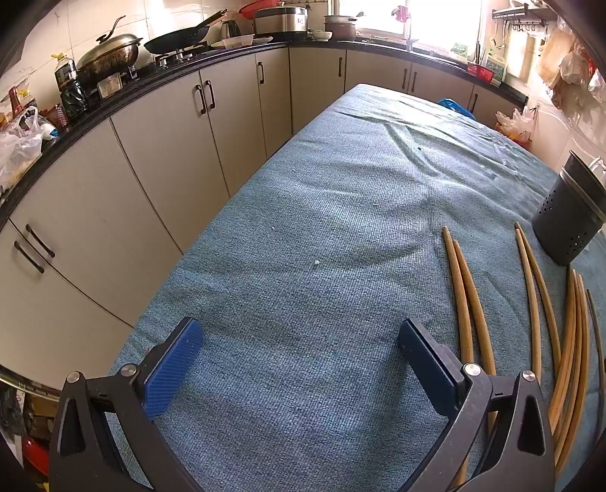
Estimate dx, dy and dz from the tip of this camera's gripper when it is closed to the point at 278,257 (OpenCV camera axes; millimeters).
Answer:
(-13, -32, 4)

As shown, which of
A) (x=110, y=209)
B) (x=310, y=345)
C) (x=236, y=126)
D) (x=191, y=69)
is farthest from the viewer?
(x=236, y=126)

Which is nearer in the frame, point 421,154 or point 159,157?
point 421,154

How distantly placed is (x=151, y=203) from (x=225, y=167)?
43.8cm

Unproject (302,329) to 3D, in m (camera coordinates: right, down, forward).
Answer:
(0.000, 0.038, 0.109)

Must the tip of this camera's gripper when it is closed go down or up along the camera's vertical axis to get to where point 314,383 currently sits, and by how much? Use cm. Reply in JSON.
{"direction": "down", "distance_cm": 2.5}

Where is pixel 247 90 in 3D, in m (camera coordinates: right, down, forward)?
(-0.256, -0.776, 0.897)

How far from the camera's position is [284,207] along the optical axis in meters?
0.158

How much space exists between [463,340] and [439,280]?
1.62 inches

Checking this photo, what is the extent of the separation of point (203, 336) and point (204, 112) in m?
0.920

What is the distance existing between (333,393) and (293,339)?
3.3cm

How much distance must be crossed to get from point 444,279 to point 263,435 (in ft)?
0.438

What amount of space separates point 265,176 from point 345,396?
0.161m

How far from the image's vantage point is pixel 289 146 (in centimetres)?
20.9

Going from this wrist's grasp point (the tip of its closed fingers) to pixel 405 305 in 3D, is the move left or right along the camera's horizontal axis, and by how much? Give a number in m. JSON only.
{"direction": "right", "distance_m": 0.057}

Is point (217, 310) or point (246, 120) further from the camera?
point (246, 120)

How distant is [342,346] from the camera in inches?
4.12

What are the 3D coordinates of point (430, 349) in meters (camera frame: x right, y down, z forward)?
(0.053, 0.040, 0.079)

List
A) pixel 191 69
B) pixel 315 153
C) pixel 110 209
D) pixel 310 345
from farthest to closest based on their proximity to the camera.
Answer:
pixel 191 69
pixel 110 209
pixel 315 153
pixel 310 345

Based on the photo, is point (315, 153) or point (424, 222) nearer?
point (424, 222)

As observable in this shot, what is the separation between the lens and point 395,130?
244 mm

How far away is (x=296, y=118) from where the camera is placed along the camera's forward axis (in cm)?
141.7

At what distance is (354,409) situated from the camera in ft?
0.283

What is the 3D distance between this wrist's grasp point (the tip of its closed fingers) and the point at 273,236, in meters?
0.049

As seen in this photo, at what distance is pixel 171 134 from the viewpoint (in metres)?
0.640

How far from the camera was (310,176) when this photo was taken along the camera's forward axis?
0.180 meters

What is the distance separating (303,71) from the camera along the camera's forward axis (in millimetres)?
1106
